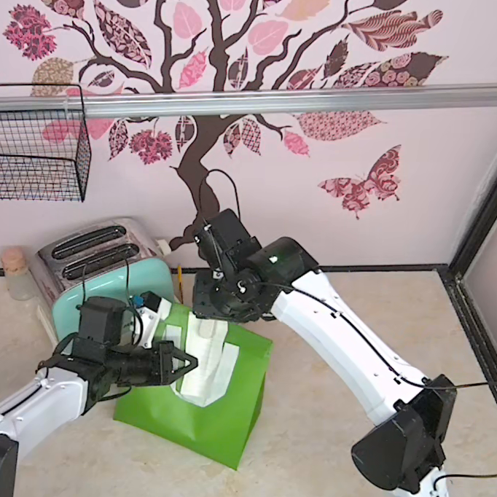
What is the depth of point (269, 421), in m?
0.997
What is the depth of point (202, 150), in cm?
105.1
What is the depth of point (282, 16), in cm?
85.2
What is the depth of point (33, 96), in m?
0.944
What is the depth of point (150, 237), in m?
1.068
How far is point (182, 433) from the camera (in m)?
0.897
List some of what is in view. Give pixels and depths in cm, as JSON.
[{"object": "mint green chrome toaster", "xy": [119, 257], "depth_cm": 100.4}, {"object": "small glass jar cork lid", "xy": [16, 259], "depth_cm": 110.5}]
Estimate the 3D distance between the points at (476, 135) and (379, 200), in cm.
21.7
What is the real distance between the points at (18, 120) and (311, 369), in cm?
72.2
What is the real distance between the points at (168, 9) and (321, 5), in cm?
24.2
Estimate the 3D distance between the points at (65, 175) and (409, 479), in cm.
65.7
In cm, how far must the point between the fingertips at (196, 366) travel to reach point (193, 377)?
1.9
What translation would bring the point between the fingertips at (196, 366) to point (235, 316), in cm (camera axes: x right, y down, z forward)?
5.6, -8.2, -9.3
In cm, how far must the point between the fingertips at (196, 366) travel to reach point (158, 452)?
18.1
